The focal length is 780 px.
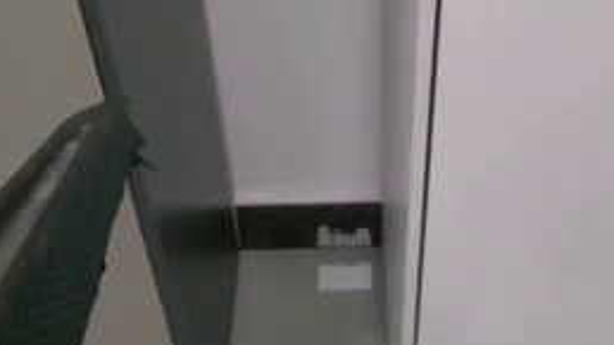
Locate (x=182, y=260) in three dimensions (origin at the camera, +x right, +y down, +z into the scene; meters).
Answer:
(-0.101, 0.072, 0.652)

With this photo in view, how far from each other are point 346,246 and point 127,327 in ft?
0.981

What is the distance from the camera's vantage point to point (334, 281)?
2.823 feet

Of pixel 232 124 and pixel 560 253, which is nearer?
pixel 560 253

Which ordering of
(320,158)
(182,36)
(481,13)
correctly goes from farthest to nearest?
(320,158)
(182,36)
(481,13)

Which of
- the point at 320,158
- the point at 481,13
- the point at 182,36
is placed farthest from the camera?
the point at 320,158

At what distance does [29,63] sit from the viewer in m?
0.486

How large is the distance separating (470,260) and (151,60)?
0.288 meters

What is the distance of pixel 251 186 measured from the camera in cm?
95.1

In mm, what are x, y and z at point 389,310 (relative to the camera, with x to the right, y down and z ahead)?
(84, 139, 784)

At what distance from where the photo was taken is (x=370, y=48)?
817mm

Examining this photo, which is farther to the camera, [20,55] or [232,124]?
[232,124]

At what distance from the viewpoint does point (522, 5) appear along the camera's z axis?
17.69 inches

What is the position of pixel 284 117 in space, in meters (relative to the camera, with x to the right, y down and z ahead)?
(-0.024, -0.062, 0.883)

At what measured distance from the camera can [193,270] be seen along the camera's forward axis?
698 mm

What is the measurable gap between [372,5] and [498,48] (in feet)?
1.078

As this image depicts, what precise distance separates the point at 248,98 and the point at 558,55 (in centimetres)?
45.0

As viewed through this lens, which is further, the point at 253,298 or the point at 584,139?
the point at 253,298

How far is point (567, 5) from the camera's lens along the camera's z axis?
0.449 m

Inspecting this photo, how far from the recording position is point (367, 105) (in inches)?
34.23

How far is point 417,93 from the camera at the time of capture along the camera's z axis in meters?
0.494

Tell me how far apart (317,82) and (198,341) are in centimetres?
30.9

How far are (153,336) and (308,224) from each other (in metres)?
0.285
